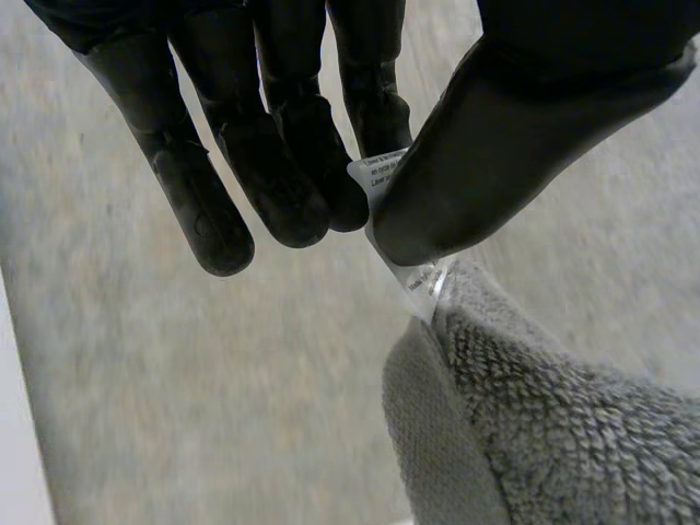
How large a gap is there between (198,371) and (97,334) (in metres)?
0.122

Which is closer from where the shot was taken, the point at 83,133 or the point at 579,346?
the point at 83,133

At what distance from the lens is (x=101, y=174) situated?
20.15 inches

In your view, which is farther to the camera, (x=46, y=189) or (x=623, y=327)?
(x=623, y=327)

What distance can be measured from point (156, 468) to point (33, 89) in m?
0.472

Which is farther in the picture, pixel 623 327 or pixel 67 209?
pixel 623 327

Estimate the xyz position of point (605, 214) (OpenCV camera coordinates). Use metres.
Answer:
(0.372, -0.075, 0.624)

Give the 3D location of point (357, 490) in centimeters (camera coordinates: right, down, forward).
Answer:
(0.7, 27.4, 52.2)

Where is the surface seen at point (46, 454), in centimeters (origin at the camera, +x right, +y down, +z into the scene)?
(-33.4, 20.7, 46.7)

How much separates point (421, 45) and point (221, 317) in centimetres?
46.5

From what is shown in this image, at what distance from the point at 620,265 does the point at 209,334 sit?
578 mm

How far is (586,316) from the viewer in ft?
1.973

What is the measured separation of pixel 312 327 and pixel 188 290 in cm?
15.5

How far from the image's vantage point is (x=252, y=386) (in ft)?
1.689

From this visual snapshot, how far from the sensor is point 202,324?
1.684 feet

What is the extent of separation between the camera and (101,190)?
20.07 inches

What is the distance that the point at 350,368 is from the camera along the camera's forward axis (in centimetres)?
53.7

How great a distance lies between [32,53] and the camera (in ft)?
1.686

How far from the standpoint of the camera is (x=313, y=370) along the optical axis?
52.9 centimetres

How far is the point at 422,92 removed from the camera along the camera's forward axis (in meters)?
0.602

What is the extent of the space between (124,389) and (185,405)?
0.233ft
